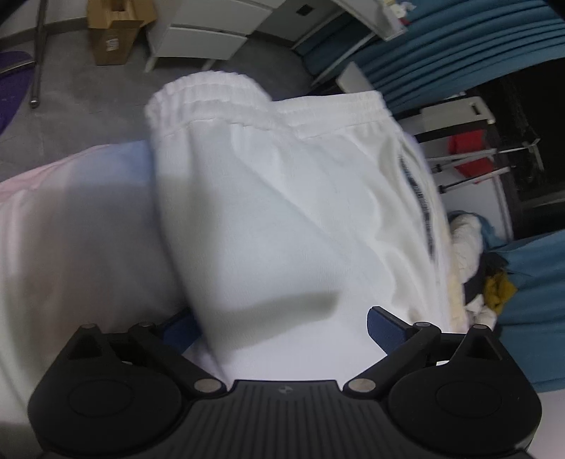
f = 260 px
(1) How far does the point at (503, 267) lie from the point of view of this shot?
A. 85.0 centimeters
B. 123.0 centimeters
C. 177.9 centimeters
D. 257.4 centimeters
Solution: B
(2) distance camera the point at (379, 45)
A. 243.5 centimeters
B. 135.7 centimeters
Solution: B
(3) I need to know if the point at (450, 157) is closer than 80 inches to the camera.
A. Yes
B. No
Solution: A
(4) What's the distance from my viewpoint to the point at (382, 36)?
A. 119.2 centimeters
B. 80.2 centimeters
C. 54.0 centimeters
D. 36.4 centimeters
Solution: A
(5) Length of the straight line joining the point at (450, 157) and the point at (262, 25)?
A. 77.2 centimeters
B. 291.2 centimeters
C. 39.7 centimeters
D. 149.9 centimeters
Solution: D
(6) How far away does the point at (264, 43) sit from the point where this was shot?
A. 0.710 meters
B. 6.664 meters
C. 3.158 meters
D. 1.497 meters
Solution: D
